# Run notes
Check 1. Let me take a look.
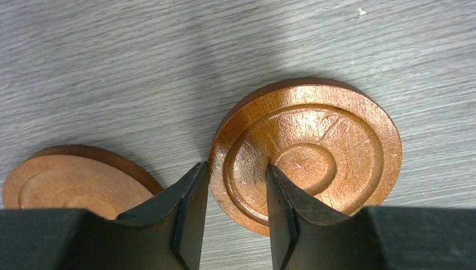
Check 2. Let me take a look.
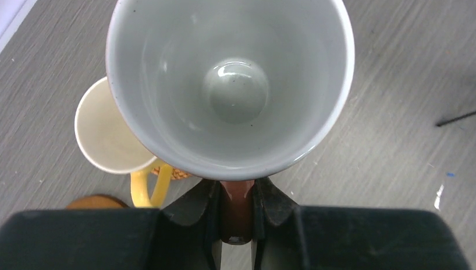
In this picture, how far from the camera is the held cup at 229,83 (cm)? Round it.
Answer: 16 cm.
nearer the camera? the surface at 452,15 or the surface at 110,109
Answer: The surface at 110,109.
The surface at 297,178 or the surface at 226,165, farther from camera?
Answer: The surface at 297,178.
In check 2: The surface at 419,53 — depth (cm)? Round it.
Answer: 29 cm.
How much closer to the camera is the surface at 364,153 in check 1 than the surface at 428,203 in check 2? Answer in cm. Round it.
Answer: 14 cm.
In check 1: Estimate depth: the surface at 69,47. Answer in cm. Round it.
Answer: 12 cm.
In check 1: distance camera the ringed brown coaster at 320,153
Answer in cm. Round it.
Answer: 14 cm.
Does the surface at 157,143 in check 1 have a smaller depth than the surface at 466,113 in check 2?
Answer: Yes.
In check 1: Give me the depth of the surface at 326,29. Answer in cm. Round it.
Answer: 12 cm.
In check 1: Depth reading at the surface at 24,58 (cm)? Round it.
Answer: 13 cm.
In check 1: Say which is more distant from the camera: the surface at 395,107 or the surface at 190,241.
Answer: The surface at 395,107.
